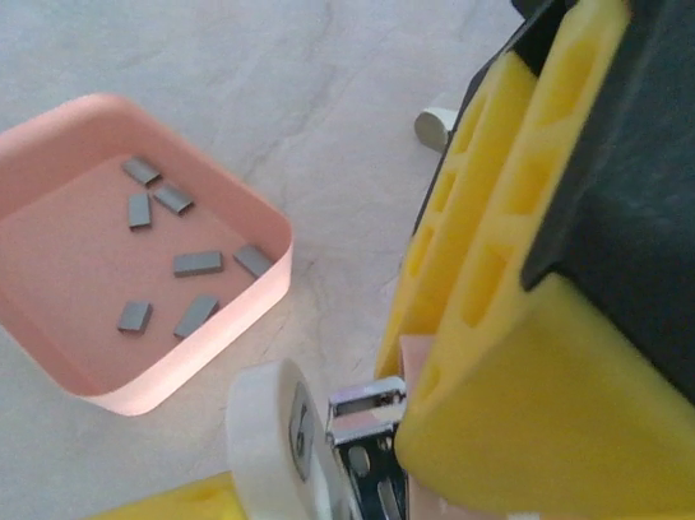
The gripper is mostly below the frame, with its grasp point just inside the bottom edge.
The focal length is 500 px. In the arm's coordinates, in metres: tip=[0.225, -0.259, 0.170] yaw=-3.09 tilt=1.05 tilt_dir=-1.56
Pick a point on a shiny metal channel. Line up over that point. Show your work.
Shiny metal channel: pixel (375, 498)
Where the gripper would land: (403, 496)
Gap right in the image ≈ -0.005 m
Gap up in the image ≈ -0.005 m
Image right, in the arm's axes = (cos(yaw), sin(yaw)) = (cos(-3.09), sin(-3.09)) = (-0.999, -0.052)
Image up, in the arm's axes = (-sin(yaw), cos(yaw)) = (0.052, -0.999)
Move = gap right × image right + gap up × image up = -0.005 × (-0.999, -0.052) + (-0.005) × (0.052, -0.999) = (0.005, 0.005) m
Goal = tip + move = (0.225, -0.259) + (0.005, 0.005) = (0.230, -0.254) m
Distance to move = √(0.005² + 0.005²) = 0.007 m
Lined up before the move (within 0.02 m)? 0.007 < 0.02, so yes
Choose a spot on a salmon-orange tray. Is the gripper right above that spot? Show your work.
Salmon-orange tray: pixel (191, 370)
Where the gripper would land: (403, 496)
Gap right in the image ≈ -0.097 m
Gap up in the image ≈ 0.092 m
Image right, in the arm's axes = (cos(yaw), sin(yaw)) = (cos(-3.09), sin(-3.09)) = (-0.999, -0.052)
Image up, in the arm's axes = (-sin(yaw), cos(yaw)) = (0.052, -0.999)
Move = gap right × image right + gap up × image up = -0.097 × (-0.999, -0.052) + 0.092 × (0.052, -0.999) = (0.102, -0.087) m
Goal = tip + move = (0.225, -0.259) + (0.102, -0.087) = (0.327, -0.346) m
Distance to move = √(0.102² + (-0.087)²) = 0.134 m
Lined up (within 0.02 m)? 0.134 ≥ 0.02, so no
